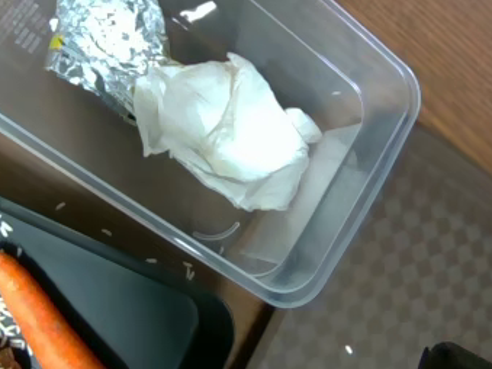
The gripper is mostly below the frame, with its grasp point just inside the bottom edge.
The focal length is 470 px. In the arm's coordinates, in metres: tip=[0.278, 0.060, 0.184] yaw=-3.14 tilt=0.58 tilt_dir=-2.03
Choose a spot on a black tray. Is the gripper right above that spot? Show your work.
Black tray: at (109, 286)
Spot straight below the gripper: (108, 272)
Offset right in the picture: about 0.001 m
Offset up in the picture: about -0.009 m
Picture right, in the arm's axes = (cos(yaw), sin(yaw)) = (cos(-3.14), sin(-3.14)) = (-1.000, -0.002)
Picture up, in the arm's axes = (-sin(yaw), cos(yaw)) = (0.002, -1.000)
Move = offset right * picture right + offset up * picture up = 0.001 * (-1.000, -0.002) + (-0.009) * (0.002, -1.000) = (-0.001, 0.009) m
Target = tip + move = (0.278, 0.060) + (-0.001, 0.009) = (0.277, 0.069) m
Distance to move = sqrt((-0.001)^2 + 0.009^2) = 0.009 m
Lined up (within 0.02 m)? 0.009 < 0.02, so yes
